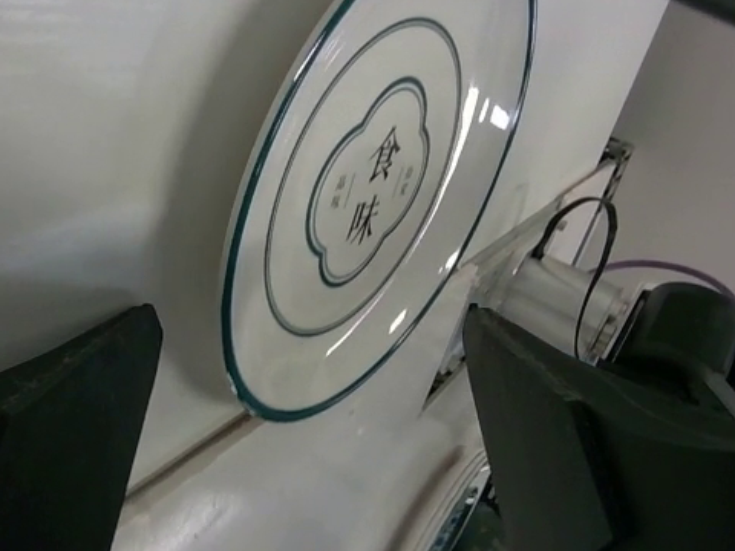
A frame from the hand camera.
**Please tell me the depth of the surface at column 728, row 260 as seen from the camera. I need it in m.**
0.804

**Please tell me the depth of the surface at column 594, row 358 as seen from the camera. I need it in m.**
0.427

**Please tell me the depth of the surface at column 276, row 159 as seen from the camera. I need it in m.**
0.161

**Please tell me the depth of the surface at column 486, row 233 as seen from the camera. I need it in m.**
0.392

